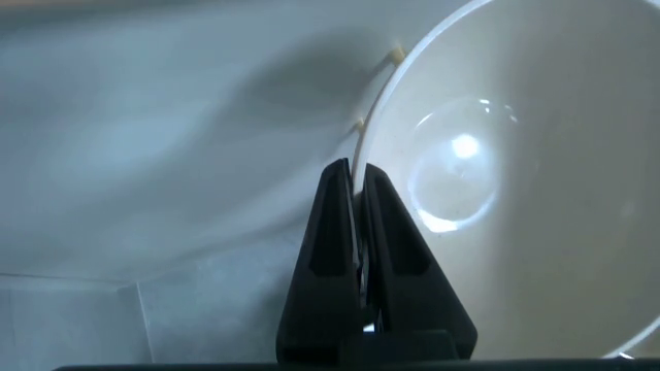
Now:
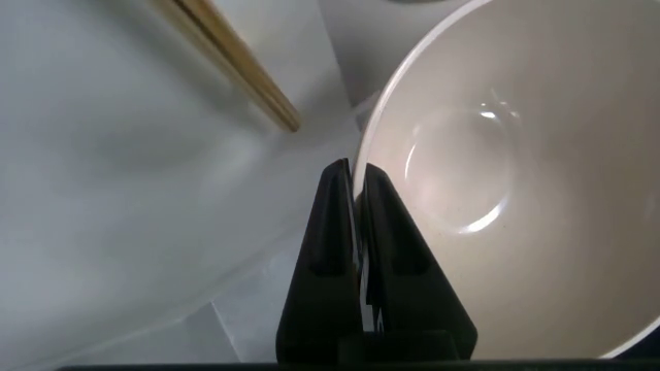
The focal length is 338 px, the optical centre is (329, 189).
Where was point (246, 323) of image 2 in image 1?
[166, 311]
